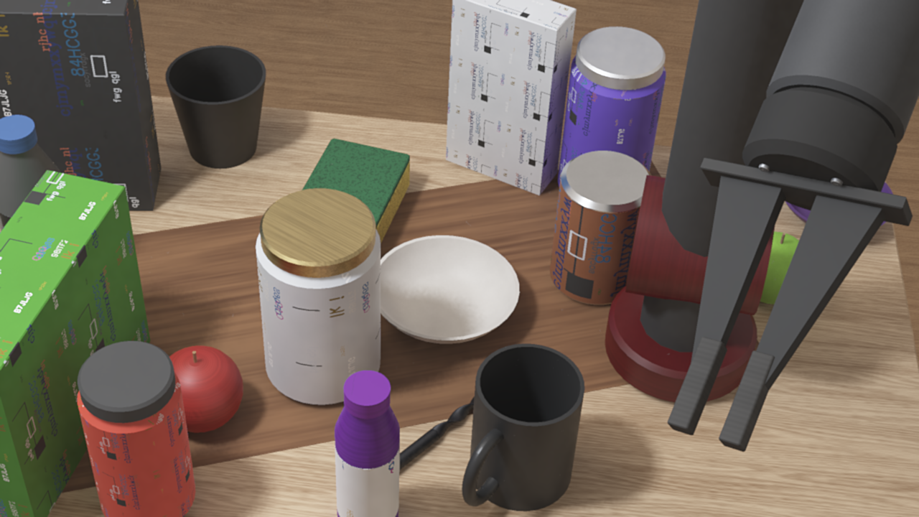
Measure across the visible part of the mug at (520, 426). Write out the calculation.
Real size ~ 7.3 cm
Opposite edges: (473, 421), (577, 434)
Size in the image = sqrt((577 - 473)**2 + (434 - 421)**2) = 105 px
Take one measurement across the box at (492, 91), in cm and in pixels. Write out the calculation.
Real size ~ 10.3 cm
Opposite edges: (448, 86), (565, 100)
Size in the image = sqrt((565 - 448)**2 + (100 - 86)**2) = 118 px
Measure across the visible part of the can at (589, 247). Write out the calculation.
Real size ~ 12.5 cm
Opposite edges: (577, 301), (611, 151)
Size in the image = sqrt((611 - 577)**2 + (301 - 151)**2) = 154 px
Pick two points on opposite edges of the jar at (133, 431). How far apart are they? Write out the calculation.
Real size ~ 6.5 cm
Opposite edges: (85, 439), (186, 424)
Size in the image = sqrt((186 - 85)**2 + (439 - 424)**2) = 102 px
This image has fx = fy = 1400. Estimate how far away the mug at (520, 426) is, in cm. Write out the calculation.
Distance = focal length * real size / size in the image = 1400 * 7.3 / 105 = 97.3 cm
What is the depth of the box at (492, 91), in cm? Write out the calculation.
Distance = focal length * real size / size in the image = 1400 * 10.3 / 118 = 122.2 cm
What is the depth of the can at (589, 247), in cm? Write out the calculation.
Distance = focal length * real size / size in the image = 1400 * 12.5 / 154 = 113.6 cm
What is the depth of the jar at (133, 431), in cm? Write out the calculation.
Distance = focal length * real size / size in the image = 1400 * 6.5 / 102 = 89.2 cm
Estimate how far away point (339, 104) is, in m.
2.736
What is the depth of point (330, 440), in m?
1.040
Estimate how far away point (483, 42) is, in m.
1.175
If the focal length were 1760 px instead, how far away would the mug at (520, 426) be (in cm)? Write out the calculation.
Distance = focal length * real size / size in the image = 1760 * 7.3 / 105 = 122.4 cm
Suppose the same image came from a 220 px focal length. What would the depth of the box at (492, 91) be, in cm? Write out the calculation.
Distance = focal length * real size / size in the image = 220 * 10.3 / 118 = 19.2 cm
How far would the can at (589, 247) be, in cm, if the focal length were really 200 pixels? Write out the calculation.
Distance = focal length * real size / size in the image = 200 * 12.5 / 154 = 16.2 cm
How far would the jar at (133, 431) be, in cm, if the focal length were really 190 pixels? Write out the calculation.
Distance = focal length * real size / size in the image = 190 * 6.5 / 102 = 12.1 cm
